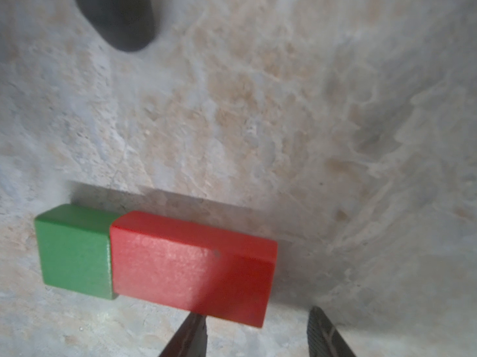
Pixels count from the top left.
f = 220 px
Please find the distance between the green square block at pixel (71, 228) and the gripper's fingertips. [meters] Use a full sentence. Right now, the green square block at pixel (71, 228) is 0.080 m from the gripper tips.
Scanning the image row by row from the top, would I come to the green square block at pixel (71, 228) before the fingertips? Yes.
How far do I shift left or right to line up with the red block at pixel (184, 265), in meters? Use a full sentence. For the fingers to line up with the red block at pixel (184, 265), the hand should shift 0.027 m to the left.
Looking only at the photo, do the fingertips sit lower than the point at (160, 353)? No.
